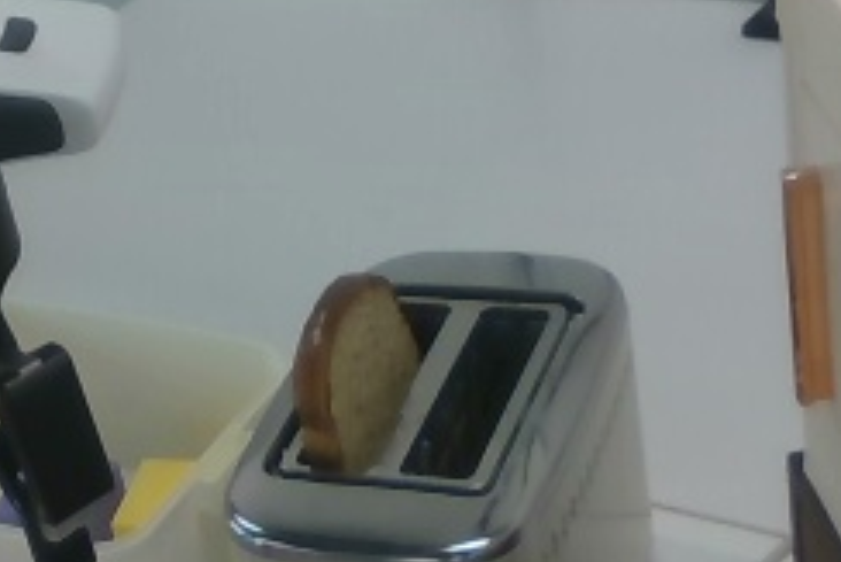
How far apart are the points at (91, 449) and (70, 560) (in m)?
0.054
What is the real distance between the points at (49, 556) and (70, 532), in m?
0.014
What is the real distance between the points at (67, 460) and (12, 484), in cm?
2.1
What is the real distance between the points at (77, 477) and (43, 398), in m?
0.038
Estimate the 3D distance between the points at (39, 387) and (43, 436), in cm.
1.7
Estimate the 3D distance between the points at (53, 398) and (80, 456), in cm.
3.0
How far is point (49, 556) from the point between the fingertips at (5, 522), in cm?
5.2
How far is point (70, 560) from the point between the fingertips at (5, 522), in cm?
5.8
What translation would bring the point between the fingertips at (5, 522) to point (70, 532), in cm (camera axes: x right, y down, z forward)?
2.6, -0.1, -5.6
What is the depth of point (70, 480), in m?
0.712
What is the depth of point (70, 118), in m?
0.644
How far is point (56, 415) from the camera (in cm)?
70.0
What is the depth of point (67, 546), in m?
0.737
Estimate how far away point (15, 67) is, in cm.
64.6
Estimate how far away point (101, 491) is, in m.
0.713
